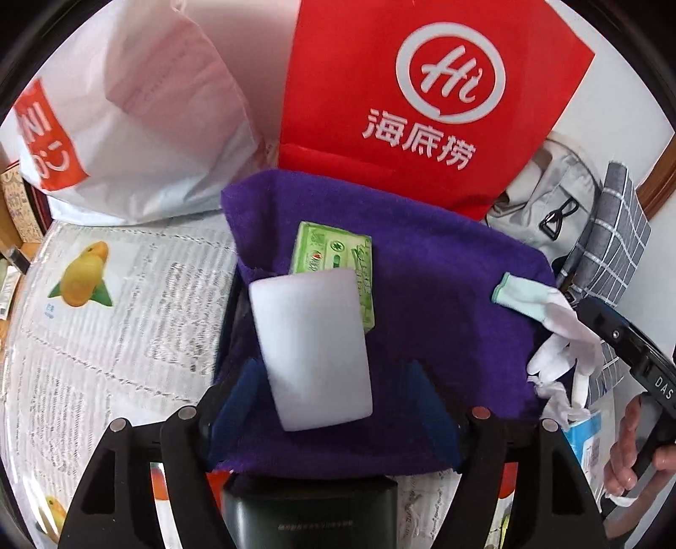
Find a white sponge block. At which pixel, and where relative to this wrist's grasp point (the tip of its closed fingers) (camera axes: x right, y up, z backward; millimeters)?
(311, 351), offset (-10, 9, 14)

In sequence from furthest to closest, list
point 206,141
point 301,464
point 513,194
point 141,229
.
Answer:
point 513,194
point 141,229
point 206,141
point 301,464

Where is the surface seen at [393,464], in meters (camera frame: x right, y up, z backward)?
(0.032, -0.094, -0.117)

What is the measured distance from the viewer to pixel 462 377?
18.4 centimetres

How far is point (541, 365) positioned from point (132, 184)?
1.252ft

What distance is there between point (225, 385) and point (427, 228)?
0.706ft

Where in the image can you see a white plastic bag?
(140, 127)

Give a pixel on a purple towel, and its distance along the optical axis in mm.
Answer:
[444, 304], 213 mm

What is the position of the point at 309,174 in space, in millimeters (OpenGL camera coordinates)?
(-20, 99, -200)

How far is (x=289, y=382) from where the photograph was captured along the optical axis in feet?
0.383

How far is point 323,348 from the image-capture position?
11.7 centimetres

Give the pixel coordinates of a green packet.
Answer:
[334, 262]

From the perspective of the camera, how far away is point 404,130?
17.0cm

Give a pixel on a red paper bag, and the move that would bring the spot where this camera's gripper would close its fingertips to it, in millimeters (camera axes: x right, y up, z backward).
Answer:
(423, 106), offset (67, 174, -17)

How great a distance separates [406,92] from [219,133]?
5.52 inches

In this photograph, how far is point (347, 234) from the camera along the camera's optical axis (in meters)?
0.182

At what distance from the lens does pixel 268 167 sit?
8.88 inches

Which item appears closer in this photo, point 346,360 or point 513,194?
point 346,360

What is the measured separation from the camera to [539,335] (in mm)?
222

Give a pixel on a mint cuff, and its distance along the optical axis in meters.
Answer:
(524, 296), 0.212 meters

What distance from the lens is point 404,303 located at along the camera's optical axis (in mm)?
204

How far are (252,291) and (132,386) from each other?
120 mm

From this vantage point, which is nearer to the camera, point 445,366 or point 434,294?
point 445,366
